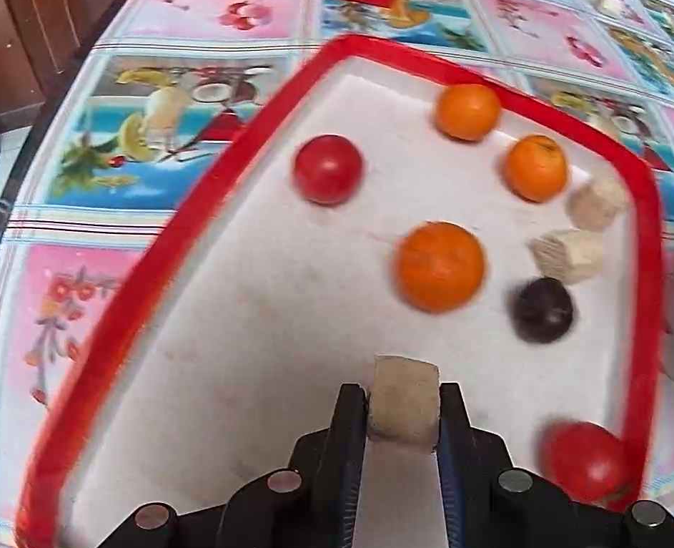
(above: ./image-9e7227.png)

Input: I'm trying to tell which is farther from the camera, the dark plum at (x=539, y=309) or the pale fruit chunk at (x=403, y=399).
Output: Farther: the dark plum
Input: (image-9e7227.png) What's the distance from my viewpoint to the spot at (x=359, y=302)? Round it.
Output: It's about 18 cm away.
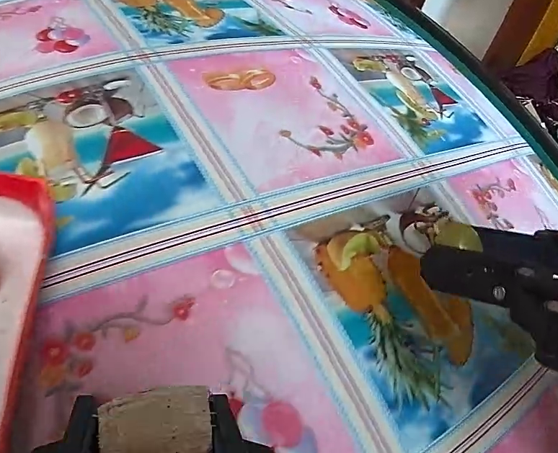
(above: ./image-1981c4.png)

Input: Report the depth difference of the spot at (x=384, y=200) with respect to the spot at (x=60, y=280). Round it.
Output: It's 9 cm deeper.
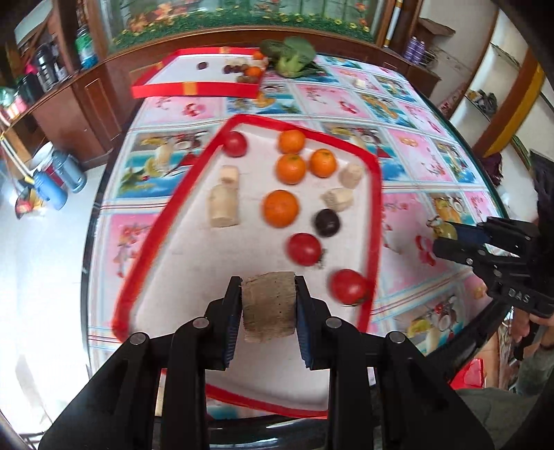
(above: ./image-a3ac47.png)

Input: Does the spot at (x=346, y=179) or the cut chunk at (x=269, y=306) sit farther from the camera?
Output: Probably the spot at (x=346, y=179).
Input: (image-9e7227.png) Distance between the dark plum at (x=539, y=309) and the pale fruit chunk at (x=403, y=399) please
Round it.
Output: 9 cm or so.
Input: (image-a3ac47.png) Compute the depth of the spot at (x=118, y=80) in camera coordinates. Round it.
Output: Maybe 83 cm.
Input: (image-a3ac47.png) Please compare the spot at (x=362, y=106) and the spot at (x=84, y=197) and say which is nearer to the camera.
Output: Looks like the spot at (x=362, y=106).
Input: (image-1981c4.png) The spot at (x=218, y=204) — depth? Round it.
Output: Approximately 22 cm.
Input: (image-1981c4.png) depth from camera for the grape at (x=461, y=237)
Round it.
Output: Approximately 18 cm.
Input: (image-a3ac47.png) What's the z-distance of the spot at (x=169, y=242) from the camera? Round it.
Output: About 20 cm.
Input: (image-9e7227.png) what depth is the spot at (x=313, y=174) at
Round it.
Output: Approximately 19 cm.
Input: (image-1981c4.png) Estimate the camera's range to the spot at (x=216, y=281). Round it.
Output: The camera is 20 cm from the spot at (x=216, y=281).
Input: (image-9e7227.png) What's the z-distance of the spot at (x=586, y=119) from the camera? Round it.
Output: Roughly 26 cm.
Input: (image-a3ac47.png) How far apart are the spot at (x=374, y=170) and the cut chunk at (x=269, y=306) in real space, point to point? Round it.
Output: Roughly 23 cm.
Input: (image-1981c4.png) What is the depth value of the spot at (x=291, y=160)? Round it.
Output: The spot at (x=291, y=160) sits about 26 cm away.
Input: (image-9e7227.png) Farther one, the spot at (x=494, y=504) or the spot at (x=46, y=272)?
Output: The spot at (x=46, y=272).
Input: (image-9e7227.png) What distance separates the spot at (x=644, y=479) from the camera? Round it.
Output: Estimated at 12 cm.
